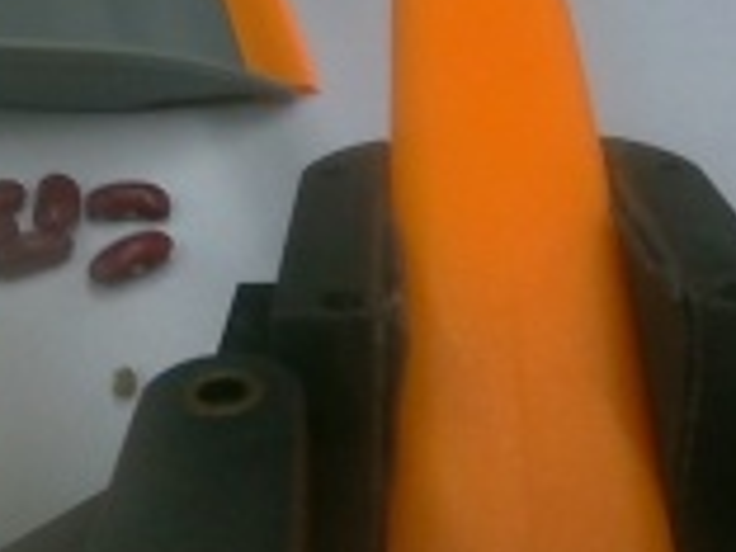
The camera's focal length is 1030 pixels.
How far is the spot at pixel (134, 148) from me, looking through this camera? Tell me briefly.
The spot at pixel (134, 148) has a depth from the camera of 8.5in.

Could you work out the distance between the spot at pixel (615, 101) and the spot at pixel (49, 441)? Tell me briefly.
Between the spot at pixel (615, 101) and the spot at pixel (49, 441), the distance is 5.6in.

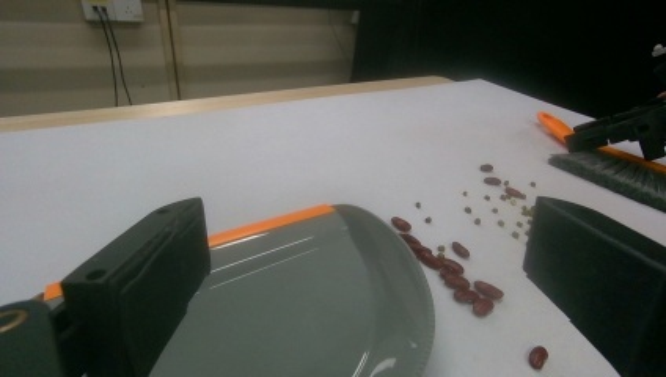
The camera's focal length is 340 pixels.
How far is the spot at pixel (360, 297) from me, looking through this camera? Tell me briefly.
The spot at pixel (360, 297) has a depth from the camera of 7.7in.

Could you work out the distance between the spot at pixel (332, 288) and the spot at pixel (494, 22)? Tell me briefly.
Between the spot at pixel (332, 288) and the spot at pixel (494, 22), the distance is 44.5in.

